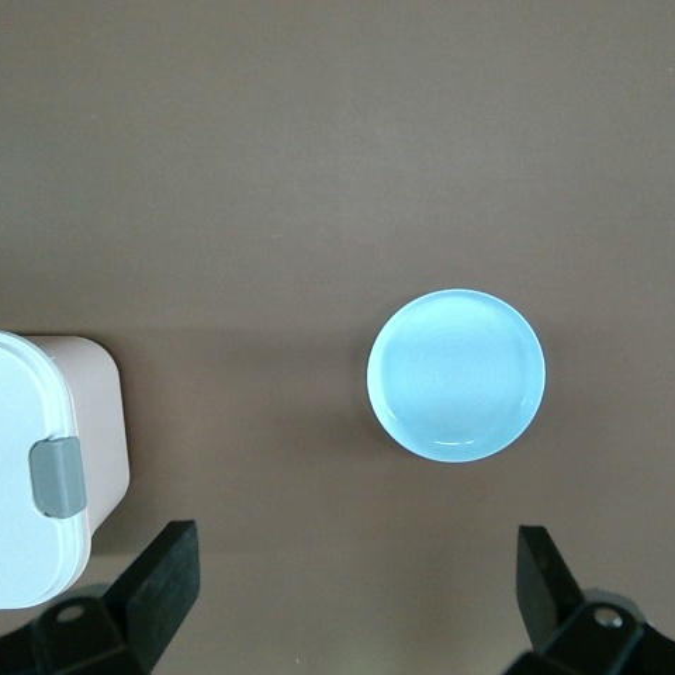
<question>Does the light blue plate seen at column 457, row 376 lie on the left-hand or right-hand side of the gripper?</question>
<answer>right</answer>
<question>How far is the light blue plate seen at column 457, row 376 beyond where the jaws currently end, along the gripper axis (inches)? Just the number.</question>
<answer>16.1</answer>
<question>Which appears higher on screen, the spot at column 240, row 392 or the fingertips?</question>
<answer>the spot at column 240, row 392</answer>
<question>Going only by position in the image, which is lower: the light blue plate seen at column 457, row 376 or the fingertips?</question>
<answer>the fingertips</answer>
